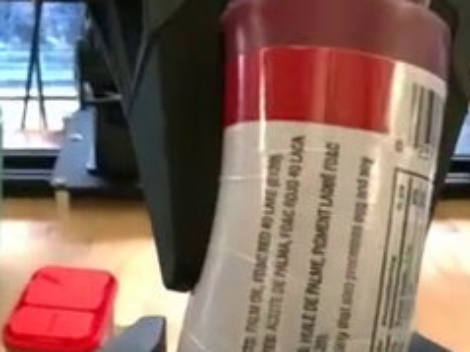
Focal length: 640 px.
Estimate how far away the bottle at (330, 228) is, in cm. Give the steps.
Real span ≈ 2.8 cm
Opposite edges: (217, 211), (423, 242)
Span in pixels = √((423 - 217)² + (242 - 211)²) = 208 px
Depth = focal length × real span / span in pixels = 640 × 2.8 / 208 = 8.6 cm
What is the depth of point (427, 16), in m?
0.082
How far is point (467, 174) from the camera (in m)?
0.636
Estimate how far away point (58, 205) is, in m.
0.580
